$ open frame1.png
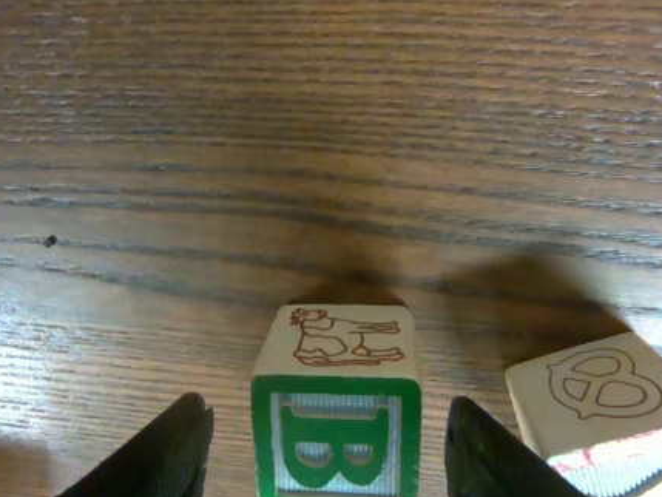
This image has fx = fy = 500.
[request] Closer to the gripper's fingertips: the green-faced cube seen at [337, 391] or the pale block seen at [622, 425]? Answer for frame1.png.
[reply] The green-faced cube
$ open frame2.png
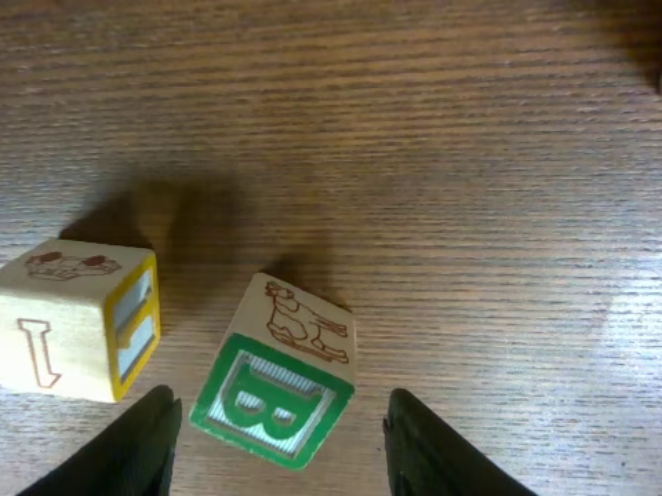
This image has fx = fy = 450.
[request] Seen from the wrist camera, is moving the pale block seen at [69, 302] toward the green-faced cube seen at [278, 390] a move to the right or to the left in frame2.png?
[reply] Right
